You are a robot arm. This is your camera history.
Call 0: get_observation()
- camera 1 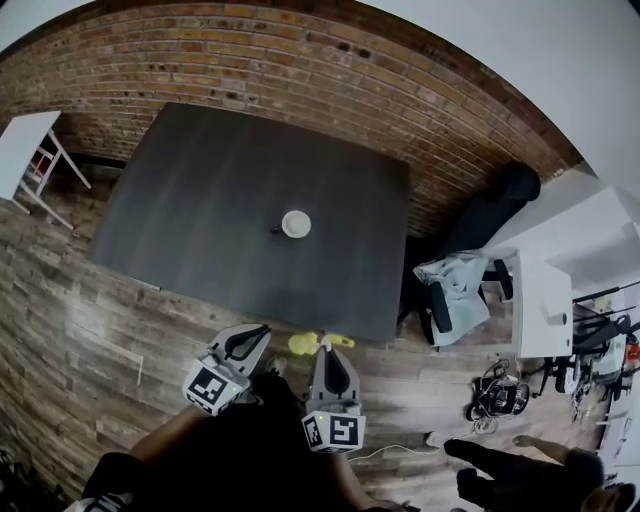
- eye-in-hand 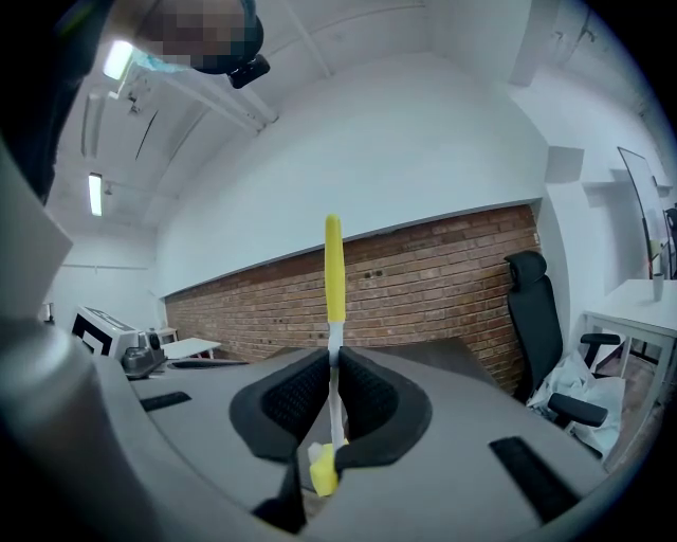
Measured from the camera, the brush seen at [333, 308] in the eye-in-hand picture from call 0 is 11.8 cm away.
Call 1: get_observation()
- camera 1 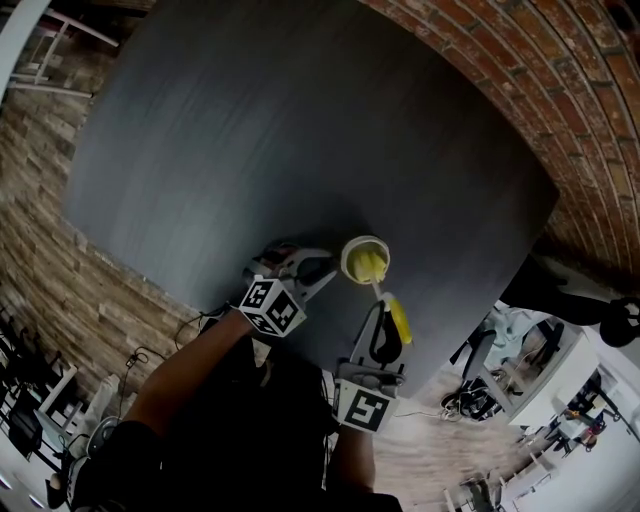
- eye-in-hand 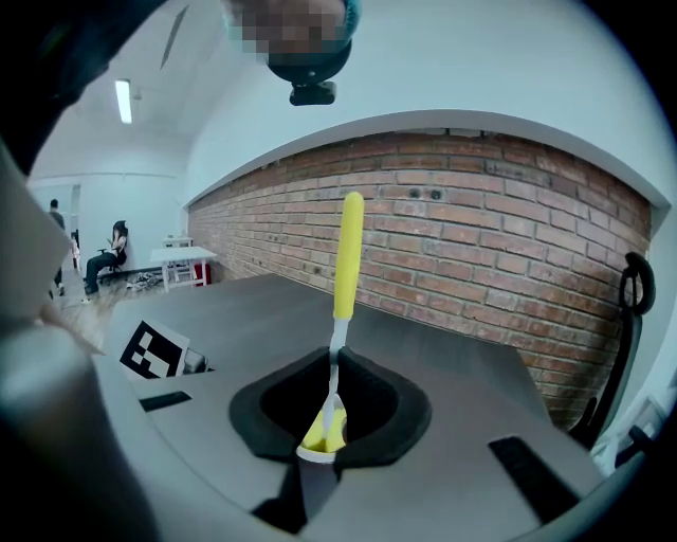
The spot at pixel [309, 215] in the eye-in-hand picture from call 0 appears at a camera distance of 94.0 cm.
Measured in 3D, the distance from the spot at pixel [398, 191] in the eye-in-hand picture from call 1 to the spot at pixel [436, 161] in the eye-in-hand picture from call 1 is 16.8 cm.
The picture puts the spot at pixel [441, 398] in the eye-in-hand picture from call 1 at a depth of 22.6 cm.
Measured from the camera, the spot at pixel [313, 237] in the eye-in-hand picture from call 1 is 73.8 cm away.
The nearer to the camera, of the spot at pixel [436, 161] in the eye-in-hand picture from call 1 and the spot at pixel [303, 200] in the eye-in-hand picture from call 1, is the spot at pixel [436, 161] in the eye-in-hand picture from call 1.
